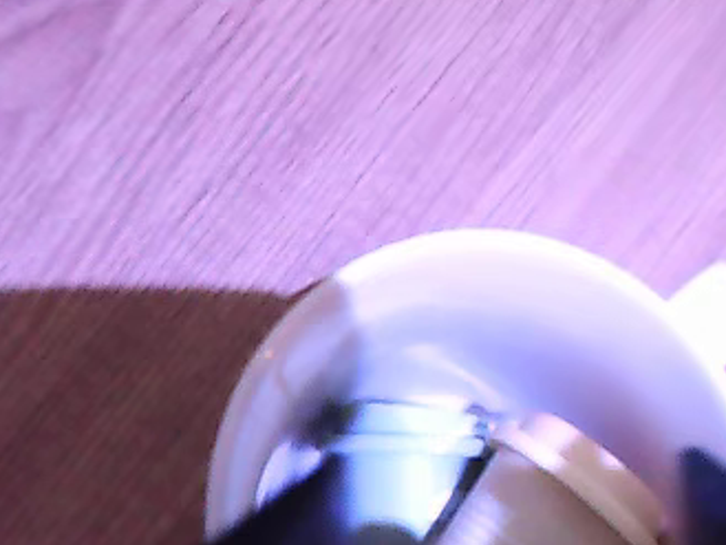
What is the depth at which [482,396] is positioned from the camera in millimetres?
185

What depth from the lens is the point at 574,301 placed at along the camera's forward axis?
15.9 cm

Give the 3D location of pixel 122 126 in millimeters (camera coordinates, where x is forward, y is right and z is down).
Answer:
(247, -57, -35)

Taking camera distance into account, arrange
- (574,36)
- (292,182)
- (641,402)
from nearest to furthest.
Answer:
(641,402), (292,182), (574,36)

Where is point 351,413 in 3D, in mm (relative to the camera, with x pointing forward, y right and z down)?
(172, -2, 24)

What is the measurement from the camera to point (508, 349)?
17.5cm

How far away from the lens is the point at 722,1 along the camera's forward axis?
272 millimetres

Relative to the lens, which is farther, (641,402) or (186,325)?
(186,325)

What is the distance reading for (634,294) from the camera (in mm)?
153

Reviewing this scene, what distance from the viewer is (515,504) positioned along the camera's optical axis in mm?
142

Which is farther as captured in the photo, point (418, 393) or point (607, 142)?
point (607, 142)

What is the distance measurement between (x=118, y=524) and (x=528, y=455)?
106 millimetres

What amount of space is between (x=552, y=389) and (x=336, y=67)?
115mm

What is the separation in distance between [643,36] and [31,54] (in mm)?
157

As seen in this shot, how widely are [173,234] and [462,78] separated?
84 mm

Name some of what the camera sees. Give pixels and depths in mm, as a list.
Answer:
- cup (486, 276): 159 mm

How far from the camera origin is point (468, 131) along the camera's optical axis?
0.828 feet

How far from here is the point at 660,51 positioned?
0.27 m
